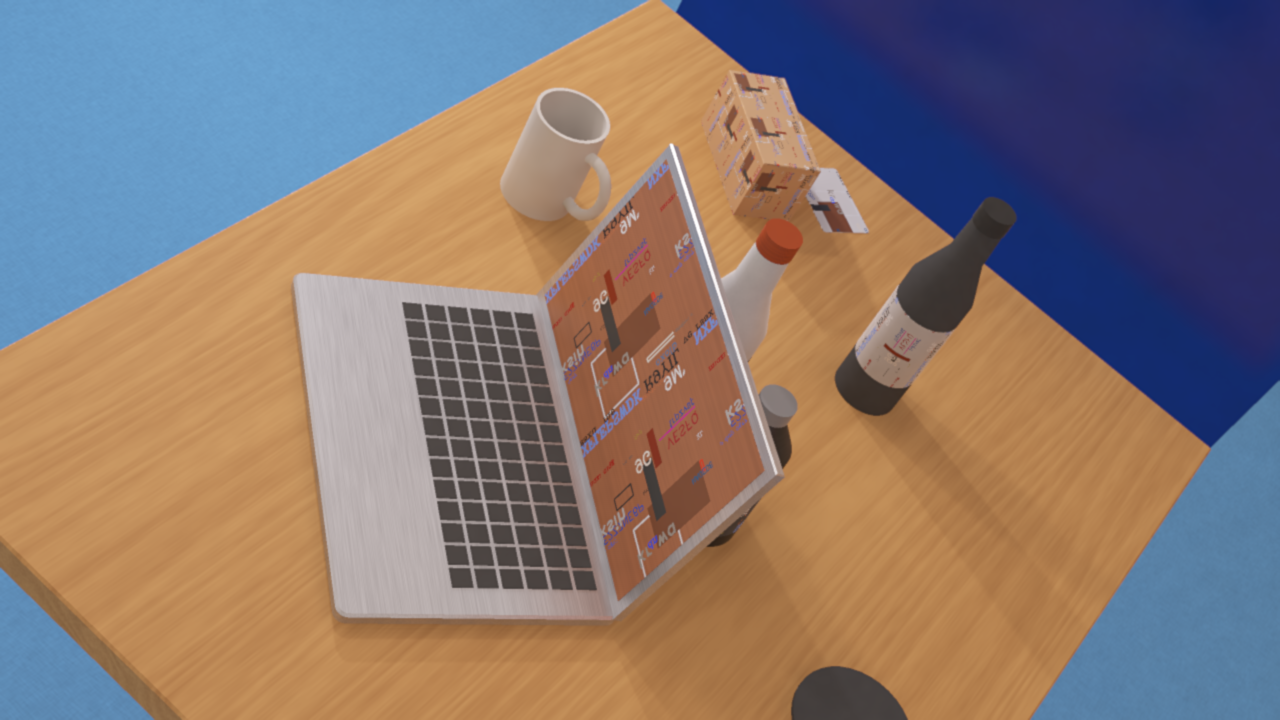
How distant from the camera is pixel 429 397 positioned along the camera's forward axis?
4.304 feet

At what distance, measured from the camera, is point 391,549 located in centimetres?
121.0

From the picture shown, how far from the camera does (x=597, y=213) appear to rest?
1471 millimetres

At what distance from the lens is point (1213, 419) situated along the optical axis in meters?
1.767

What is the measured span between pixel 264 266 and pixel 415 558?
0.941 feet

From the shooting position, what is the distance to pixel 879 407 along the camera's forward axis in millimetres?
1501

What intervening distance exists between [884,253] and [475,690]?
682 millimetres

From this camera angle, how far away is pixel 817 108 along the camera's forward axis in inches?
73.58

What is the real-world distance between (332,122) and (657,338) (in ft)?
4.689

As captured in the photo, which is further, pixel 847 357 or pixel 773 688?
pixel 847 357

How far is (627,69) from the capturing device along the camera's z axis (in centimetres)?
169.4

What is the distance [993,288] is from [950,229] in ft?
0.539

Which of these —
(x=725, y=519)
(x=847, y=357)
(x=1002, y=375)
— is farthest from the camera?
(x=1002, y=375)

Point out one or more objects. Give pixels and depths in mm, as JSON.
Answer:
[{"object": "bottle", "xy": [921, 314], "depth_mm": 1420}, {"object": "card", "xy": [834, 204], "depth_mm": 1681}]

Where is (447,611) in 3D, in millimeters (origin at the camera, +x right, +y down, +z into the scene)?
(-133, 174, 1195)

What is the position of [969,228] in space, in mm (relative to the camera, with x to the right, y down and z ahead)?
(263, -105, 1379)

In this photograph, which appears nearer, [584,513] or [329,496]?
[329,496]

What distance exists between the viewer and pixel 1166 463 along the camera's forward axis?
5.326 feet
